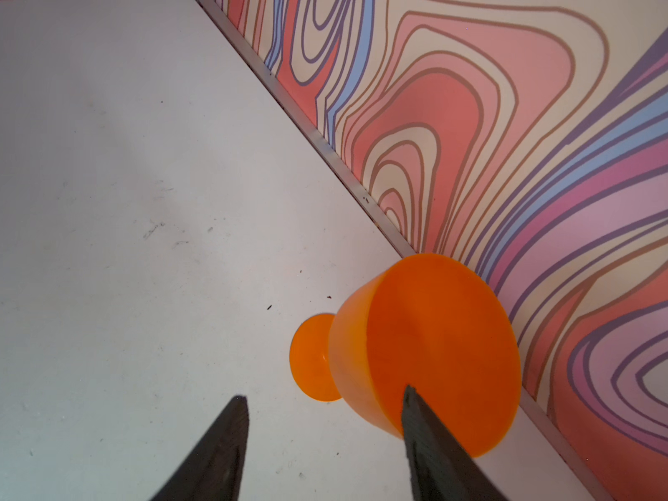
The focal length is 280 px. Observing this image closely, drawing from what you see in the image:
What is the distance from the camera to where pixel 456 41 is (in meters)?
0.240

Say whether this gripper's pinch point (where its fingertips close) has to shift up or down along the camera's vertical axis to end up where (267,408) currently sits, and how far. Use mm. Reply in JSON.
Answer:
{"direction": "down", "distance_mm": 79}

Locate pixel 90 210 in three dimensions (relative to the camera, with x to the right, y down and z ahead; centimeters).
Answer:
(-22.7, -3.5, 25.0)

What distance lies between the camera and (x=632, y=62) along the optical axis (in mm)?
184

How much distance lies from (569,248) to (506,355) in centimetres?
17.7

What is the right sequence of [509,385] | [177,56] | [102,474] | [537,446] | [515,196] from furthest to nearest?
[177,56] > [537,446] > [515,196] > [102,474] > [509,385]

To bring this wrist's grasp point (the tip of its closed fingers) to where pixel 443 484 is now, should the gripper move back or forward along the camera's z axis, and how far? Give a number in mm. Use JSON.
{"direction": "back", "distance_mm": 28}

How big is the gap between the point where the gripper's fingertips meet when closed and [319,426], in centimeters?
18.6

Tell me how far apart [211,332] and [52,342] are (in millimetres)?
116

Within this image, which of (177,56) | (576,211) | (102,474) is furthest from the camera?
(177,56)

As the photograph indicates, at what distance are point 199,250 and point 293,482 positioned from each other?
0.686ft

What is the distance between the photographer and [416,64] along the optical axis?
0.882 feet

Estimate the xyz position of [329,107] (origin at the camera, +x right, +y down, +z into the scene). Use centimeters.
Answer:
(-0.8, -17.5, 36.5)

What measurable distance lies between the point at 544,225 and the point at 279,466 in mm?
303

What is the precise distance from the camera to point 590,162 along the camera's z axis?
22.1cm

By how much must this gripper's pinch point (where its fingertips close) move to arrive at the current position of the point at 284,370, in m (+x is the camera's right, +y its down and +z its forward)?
(-0.041, 0.054, 0.164)

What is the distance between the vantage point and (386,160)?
345 millimetres

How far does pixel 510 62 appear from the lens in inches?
8.78

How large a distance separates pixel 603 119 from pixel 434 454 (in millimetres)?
249

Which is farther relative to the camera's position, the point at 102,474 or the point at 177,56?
the point at 177,56

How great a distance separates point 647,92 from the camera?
0.612ft

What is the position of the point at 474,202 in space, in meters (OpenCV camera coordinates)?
(0.144, -0.046, 0.297)

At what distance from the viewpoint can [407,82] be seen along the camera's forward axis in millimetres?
283

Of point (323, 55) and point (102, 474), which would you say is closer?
point (102, 474)

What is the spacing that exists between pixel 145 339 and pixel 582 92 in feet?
1.236

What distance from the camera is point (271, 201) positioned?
0.316 metres

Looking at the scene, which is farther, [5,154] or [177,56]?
[177,56]
